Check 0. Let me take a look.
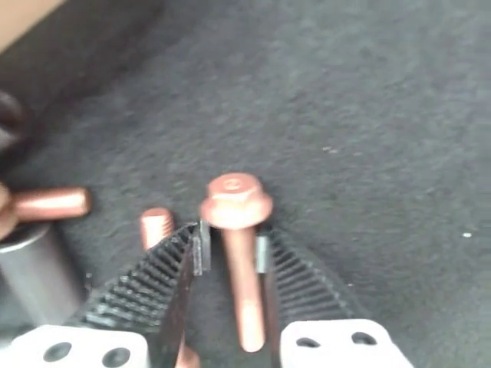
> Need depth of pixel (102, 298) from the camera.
~8.8 cm
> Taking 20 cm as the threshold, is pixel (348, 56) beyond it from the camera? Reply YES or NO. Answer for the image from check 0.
NO
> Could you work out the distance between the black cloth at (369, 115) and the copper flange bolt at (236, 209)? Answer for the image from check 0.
~5.0 cm
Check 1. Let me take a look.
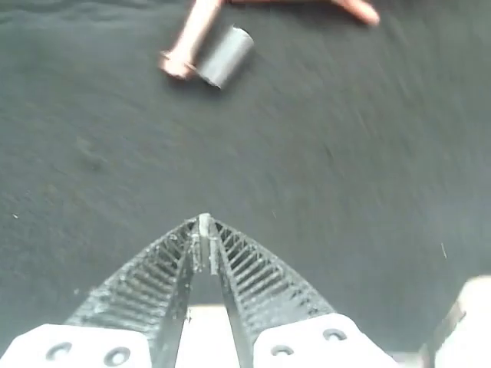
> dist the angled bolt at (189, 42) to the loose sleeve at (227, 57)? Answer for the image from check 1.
~2.4 cm
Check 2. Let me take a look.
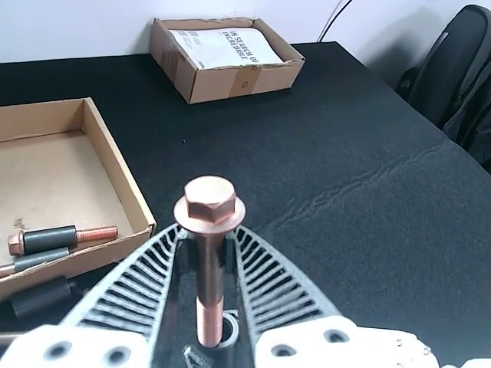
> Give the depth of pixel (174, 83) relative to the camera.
~49.5 cm
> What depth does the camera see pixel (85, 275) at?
~27.0 cm
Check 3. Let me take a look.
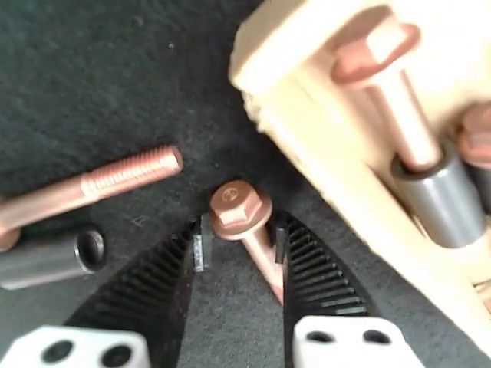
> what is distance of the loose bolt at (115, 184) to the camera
~11.7 cm
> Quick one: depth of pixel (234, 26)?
~10.2 cm
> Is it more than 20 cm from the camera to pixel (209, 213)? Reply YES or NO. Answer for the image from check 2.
NO
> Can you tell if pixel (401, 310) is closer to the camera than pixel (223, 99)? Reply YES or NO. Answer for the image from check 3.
NO
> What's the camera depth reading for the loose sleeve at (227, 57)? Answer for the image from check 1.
~20.7 cm
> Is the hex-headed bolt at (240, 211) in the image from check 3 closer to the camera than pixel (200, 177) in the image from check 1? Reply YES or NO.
YES
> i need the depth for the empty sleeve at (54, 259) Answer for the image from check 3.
~12.8 cm
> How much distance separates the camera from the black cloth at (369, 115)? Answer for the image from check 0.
~10.7 cm
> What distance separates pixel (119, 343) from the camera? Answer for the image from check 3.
~7.3 cm
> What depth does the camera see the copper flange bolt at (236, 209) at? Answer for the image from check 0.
~10.3 cm
